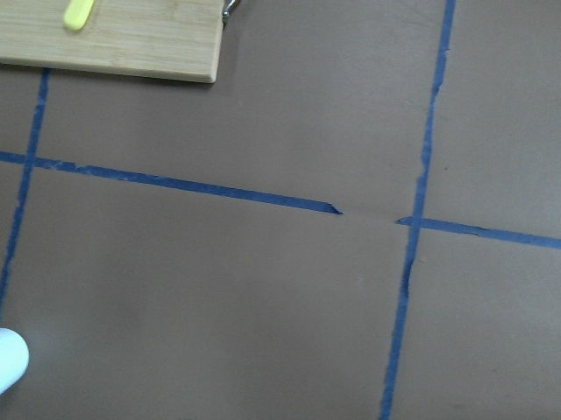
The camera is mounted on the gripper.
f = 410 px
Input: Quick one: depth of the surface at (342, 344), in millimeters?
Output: 397 millimeters
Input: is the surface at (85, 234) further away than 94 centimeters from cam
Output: nope
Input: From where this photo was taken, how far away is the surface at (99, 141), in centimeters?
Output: 41.0 centimeters
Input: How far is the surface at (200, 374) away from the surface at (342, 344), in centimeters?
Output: 14.2 centimeters
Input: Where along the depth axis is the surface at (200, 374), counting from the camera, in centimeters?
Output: 39.6 centimeters
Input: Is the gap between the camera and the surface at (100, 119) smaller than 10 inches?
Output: nope
